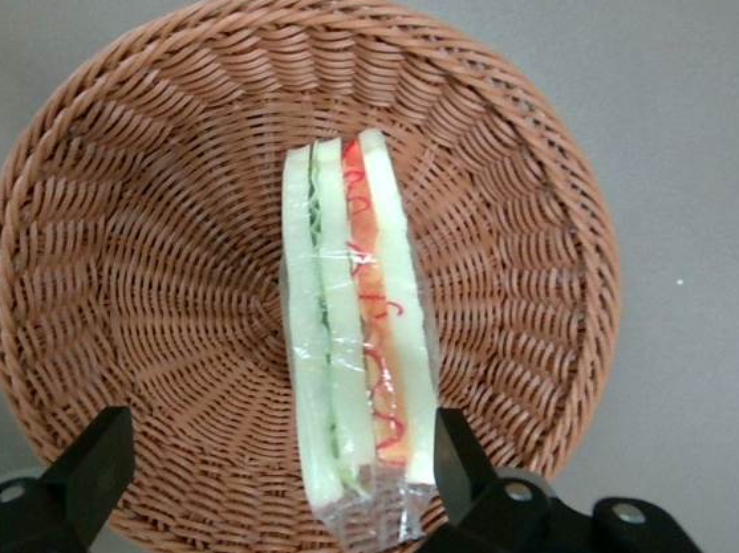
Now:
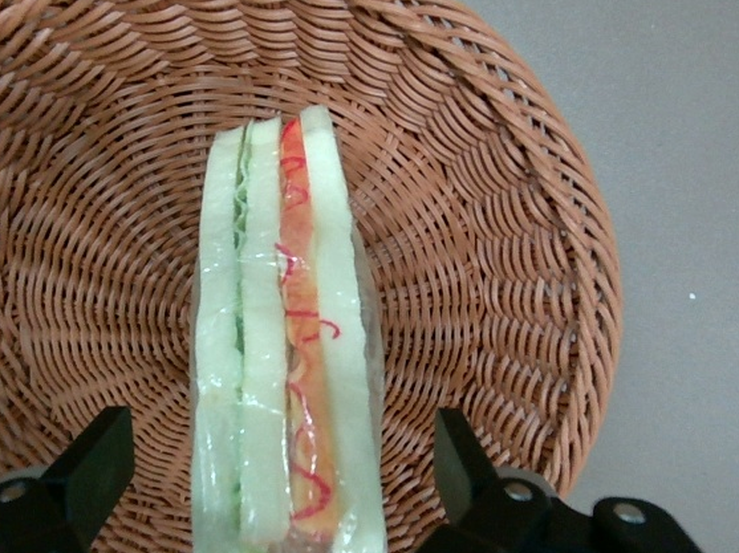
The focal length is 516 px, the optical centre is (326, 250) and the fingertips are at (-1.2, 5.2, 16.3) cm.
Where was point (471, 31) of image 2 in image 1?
[500, 71]
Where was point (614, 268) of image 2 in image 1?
[614, 259]
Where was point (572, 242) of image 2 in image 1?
[580, 238]
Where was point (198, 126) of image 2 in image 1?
[268, 144]
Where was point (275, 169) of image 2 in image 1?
[340, 181]
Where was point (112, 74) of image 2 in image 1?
[197, 102]
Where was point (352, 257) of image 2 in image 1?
[408, 253]
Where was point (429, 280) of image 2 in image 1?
[459, 270]
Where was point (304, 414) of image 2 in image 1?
[382, 371]
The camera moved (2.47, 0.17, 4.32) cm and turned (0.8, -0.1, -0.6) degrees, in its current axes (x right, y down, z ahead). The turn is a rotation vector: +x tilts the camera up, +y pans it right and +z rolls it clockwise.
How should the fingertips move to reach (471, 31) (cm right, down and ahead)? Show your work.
Match in image 1: (500, 71)
Lens distortion: small
Corrected for the turn = (500, 71) rotated by (-0.8, 0.1, 0.6) degrees = (502, 81)
Shift in y = 81 - 31 = 50 px
Pixels from centre = 81 - 250 = -169 px
Depth = (focal length × move down - pixels from centre × move ahead) / shift = (516 × 0.17 - (-169) × 4.32) / 50 = (87.72 - (-730.08)) / 50 = 817.8 / 50 = 16.4 cm
Right of the camera = (x - centre x) × depth / focal length = (471 - 326) × 16.4 / 516 = 4.6 cm
Down from the camera = (y - centre y) × depth / focal length = (31 - 250) × 16.4 / 516 = -7.0 cm
From the fingertips = (right, down, depth) - fingertips = (4.6, -7.0, 16.4) - (-1.2, 5.2, 16.3) = (5.8, -12.2, 0.1) cm
Is that point where the fingertips would close? no
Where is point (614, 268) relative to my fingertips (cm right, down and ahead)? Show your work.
Match in image 1: (614, 259)
Lens distortion: small
Corrected for the turn = (614, 259) rotated by (-0.8, 0.1, 0.6) degrees = (615, 269)
Shift in x = 615 - 614 = 1 px, too small to triangulate
Estimated depth ≈ 18.2 cm
Right of the camera = (x - centre x) × depth / focal length = (614 - 326) × 18.2 / 516 = 10.2 cm
Down from the camera = (y - centre y) × depth / focal length = (268 - 250) × 18.2 / 516 = 0.6 cm
From the fingertips = (right, down, depth) - fingertips = (10.2, 0.6, 18.2) - (-1.2, 5.2, 16.3) = (11.4, -4.6, 1.9) cm
Is that point where the fingertips would close? no
